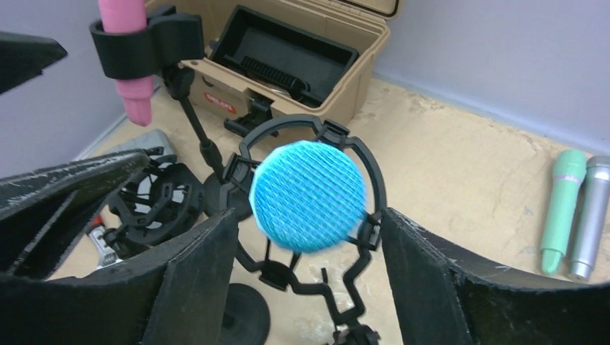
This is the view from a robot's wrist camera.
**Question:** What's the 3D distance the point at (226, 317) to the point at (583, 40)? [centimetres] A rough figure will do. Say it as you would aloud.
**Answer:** sixty-seven centimetres

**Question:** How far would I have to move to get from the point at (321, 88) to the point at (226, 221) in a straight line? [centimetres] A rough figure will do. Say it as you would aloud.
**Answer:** fifty-one centimetres

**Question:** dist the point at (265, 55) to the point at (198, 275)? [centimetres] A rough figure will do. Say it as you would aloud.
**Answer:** sixty-one centimetres

